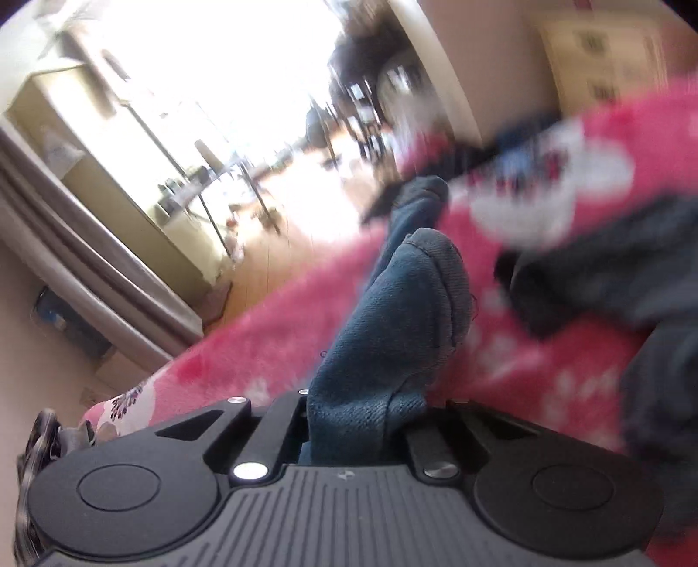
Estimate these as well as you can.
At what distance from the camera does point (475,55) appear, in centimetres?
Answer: About 88.1 cm.
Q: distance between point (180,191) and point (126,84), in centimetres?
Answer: About 92.5 cm.
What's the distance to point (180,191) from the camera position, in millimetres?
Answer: About 1480 mm.
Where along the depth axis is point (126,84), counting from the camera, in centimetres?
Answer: About 132.7 cm.
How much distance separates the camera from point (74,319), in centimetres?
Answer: About 91.7 cm.
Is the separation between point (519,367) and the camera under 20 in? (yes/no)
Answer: Yes.
